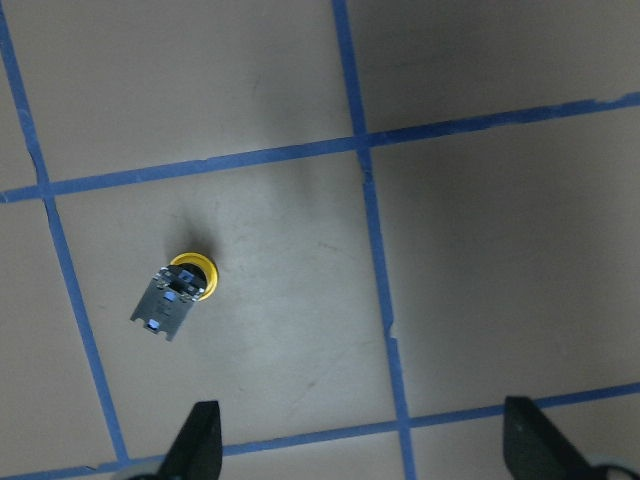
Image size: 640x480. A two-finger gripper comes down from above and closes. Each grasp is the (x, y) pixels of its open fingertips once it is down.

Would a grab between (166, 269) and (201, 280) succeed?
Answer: No

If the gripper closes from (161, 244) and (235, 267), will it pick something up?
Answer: No

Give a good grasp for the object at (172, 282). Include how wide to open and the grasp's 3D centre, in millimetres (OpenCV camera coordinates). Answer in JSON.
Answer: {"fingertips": [[144, 266], [207, 318]], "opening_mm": 56, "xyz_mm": [-102, 35, 323]}

